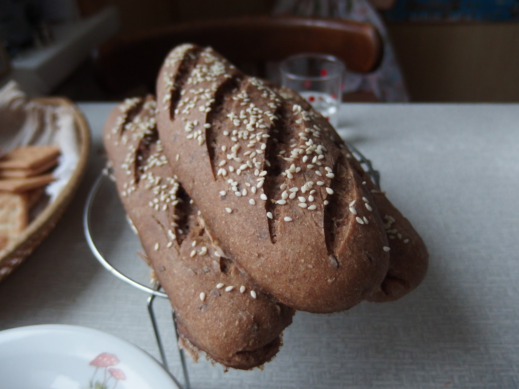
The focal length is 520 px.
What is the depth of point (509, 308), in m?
0.352
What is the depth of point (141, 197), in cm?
36.9
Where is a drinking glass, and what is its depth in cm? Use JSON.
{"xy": [316, 81], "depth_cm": 52.5}
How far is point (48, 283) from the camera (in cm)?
39.1
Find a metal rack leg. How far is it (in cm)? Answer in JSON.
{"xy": [156, 331], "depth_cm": 31.6}
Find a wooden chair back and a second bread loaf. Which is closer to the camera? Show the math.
Wooden chair back: pixel (238, 45), depth ≈ 69.3 cm
Second bread loaf: pixel (269, 183), depth ≈ 31.7 cm
Compare the depths: 31.7 < 69.3
Closer to the camera: second bread loaf
